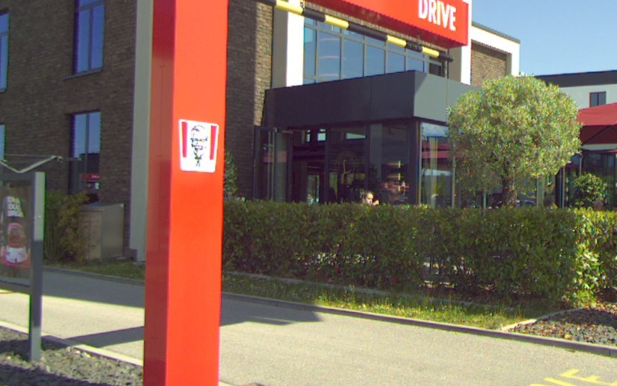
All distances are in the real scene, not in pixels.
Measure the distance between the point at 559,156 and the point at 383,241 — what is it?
108 inches

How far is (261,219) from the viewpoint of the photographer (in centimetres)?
1250

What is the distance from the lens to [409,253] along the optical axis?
1007 centimetres

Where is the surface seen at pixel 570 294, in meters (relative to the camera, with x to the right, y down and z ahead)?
(3.39, 1.25, 8.96)

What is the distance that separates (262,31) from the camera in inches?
665

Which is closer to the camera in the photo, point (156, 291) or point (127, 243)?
point (156, 291)

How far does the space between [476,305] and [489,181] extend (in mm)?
2827

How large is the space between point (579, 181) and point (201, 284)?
54.2ft

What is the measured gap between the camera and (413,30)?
6373 mm

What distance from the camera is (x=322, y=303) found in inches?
352

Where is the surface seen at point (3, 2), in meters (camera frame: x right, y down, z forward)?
(-7.86, -4.75, 19.27)

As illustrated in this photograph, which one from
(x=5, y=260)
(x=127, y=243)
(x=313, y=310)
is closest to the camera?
(x=5, y=260)

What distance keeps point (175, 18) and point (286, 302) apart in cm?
536

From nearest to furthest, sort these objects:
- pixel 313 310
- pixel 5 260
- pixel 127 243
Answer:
pixel 5 260, pixel 313 310, pixel 127 243

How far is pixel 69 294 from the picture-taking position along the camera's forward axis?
1009 centimetres

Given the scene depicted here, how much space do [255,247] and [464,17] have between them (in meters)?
6.91

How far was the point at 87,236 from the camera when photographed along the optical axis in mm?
14777

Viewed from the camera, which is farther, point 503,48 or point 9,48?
point 503,48

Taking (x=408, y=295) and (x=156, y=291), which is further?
(x=408, y=295)

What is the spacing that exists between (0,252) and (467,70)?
18609 millimetres

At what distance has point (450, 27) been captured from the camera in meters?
6.62

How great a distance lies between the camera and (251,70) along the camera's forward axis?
55.2 feet

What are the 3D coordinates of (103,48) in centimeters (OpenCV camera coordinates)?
(-432, -295, 1555)
